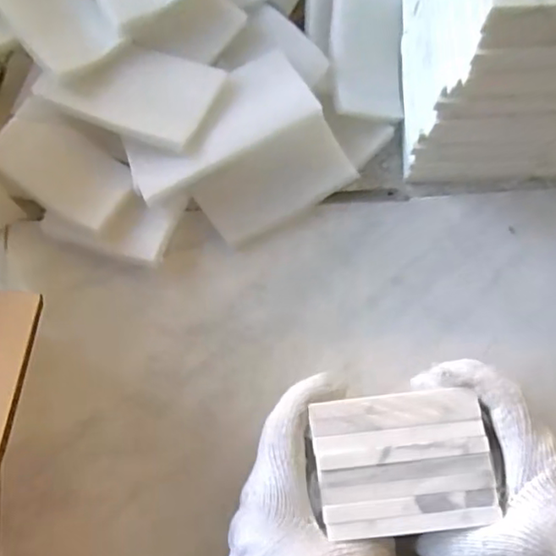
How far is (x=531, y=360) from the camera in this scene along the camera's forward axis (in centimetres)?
46.6

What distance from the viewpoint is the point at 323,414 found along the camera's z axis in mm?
359

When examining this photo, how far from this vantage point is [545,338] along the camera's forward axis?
471 millimetres

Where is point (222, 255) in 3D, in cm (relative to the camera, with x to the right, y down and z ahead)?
(-4.4, -1.7, 49.2)

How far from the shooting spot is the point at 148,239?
1.547 feet

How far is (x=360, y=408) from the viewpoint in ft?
1.17

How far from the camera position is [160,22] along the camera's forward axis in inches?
19.16

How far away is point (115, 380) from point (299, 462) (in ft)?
0.58

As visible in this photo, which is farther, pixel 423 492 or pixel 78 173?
pixel 78 173

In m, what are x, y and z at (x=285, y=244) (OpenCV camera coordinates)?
(0.006, -0.026, 0.493)

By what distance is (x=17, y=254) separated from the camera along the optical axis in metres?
0.49

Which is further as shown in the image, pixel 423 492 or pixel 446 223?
pixel 446 223

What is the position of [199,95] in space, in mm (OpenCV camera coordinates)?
(-60, -137, 474)

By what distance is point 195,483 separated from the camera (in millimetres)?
438

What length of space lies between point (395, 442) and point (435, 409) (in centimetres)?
3.0

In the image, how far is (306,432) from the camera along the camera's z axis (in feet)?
1.18

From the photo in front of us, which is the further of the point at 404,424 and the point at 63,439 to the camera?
the point at 63,439

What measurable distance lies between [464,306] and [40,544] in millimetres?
371

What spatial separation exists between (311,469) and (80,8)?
0.41m

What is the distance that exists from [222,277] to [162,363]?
0.271 ft

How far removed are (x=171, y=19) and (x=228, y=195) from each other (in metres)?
0.14

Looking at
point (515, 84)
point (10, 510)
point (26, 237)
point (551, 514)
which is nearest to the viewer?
point (551, 514)

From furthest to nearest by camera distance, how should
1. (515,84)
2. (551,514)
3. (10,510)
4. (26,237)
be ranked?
1. (26,237)
2. (10,510)
3. (515,84)
4. (551,514)
